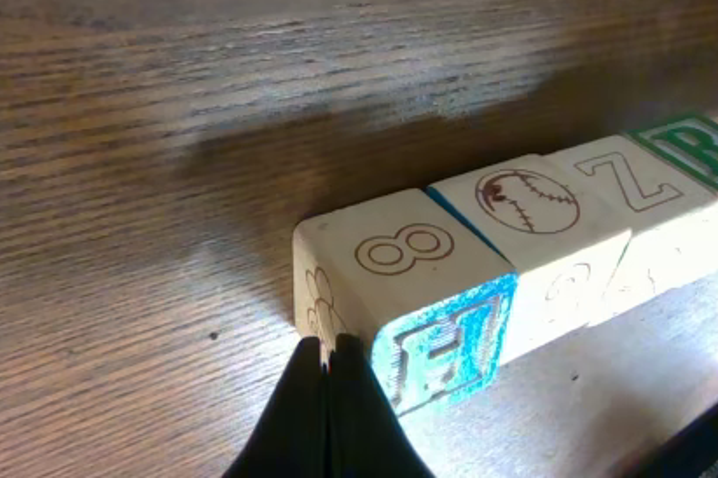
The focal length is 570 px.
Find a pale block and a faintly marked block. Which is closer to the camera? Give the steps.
Pale block: pixel (659, 201), depth ≈ 12.2 cm
Faintly marked block: pixel (404, 283), depth ≈ 9.6 cm
Compare the depths: 9.6 < 12.2
Closer: faintly marked block
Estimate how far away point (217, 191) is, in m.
0.098
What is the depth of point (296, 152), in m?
0.103
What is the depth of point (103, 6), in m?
0.076
